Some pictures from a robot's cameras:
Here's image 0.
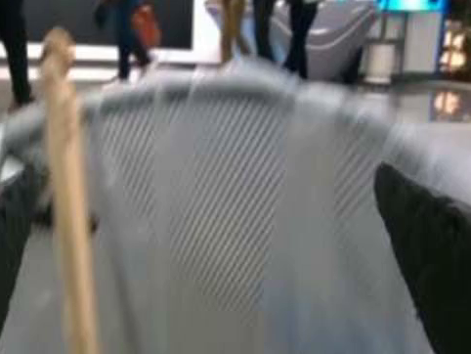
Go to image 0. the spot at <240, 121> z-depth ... 9.2 inches
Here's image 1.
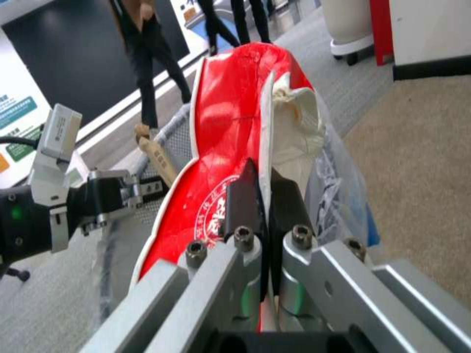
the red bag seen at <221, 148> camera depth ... 5.6 inches
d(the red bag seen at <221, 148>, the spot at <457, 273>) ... 19.4 inches
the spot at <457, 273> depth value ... 16.0 inches
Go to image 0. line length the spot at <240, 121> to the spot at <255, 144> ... 0.4 inches
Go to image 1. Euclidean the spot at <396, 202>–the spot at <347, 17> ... 39.2 inches
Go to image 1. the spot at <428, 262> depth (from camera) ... 17.4 inches
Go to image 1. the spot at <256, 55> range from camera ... 5.8 inches
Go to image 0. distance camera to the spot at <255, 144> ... 9.1 inches
